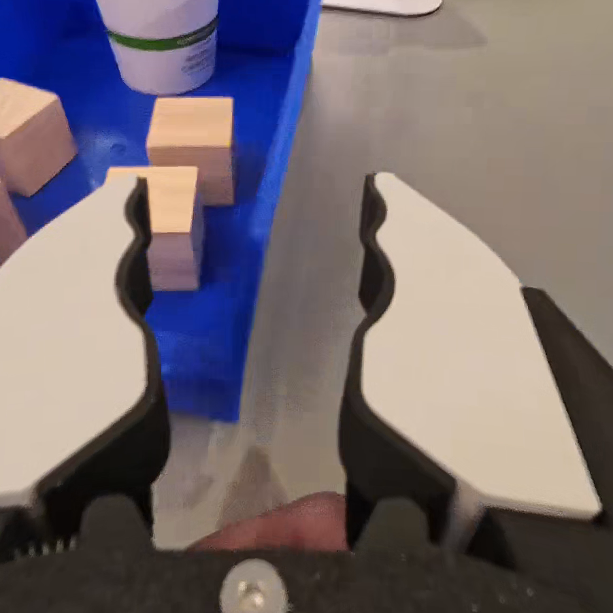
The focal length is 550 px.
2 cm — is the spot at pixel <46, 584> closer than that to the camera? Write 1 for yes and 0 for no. 0
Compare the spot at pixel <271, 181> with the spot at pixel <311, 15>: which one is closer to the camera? spot at pixel <271, 181>
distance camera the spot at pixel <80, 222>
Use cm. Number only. 10.1
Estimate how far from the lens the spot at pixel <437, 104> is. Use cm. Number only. 33.2
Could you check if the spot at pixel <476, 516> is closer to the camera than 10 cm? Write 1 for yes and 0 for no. 1
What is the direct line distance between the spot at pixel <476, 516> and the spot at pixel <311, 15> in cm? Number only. 17.7
